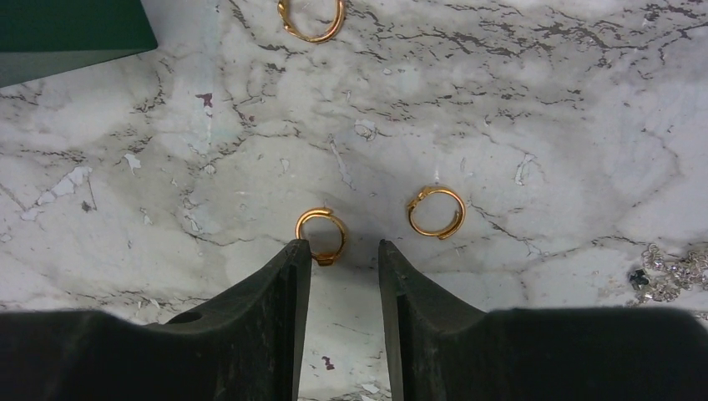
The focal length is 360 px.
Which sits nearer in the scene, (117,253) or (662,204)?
(662,204)

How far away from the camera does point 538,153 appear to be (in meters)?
0.128

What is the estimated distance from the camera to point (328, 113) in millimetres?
133

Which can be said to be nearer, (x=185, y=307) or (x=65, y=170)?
(x=65, y=170)

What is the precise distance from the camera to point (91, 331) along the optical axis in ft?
0.107

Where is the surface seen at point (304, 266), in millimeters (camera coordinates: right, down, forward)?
(-18, 22, 125)

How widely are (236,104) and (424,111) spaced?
70 mm

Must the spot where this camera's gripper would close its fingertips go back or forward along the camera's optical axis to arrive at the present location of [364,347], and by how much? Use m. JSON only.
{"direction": "forward", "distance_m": 0.028}

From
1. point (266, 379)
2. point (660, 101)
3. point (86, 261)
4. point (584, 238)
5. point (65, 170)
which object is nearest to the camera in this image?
point (266, 379)

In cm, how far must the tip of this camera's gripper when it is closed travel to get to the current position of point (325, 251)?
1.2

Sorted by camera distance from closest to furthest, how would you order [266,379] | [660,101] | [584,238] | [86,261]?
[266,379]
[660,101]
[584,238]
[86,261]

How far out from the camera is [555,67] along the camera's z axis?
116mm

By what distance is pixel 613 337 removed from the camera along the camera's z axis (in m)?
0.032

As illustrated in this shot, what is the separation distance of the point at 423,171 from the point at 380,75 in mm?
38

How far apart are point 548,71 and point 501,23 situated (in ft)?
0.072

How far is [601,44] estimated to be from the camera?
0.112 m

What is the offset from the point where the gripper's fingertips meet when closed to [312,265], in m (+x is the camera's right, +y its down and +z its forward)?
(-0.014, 0.009, 0.012)

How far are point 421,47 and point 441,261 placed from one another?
83mm

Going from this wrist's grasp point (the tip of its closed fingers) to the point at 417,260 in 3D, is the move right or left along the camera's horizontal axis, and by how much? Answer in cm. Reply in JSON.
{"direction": "right", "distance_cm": 3.1}

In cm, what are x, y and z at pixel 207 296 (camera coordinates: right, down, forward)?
(-7.3, 4.6, 17.8)

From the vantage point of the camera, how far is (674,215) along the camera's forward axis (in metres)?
0.129

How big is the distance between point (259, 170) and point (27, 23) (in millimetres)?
78

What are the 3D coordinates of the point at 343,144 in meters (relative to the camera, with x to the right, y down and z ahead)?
(-0.005, -0.022, 0.137)

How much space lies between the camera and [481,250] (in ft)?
0.479

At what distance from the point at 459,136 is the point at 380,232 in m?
0.049

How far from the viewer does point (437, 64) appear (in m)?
0.121
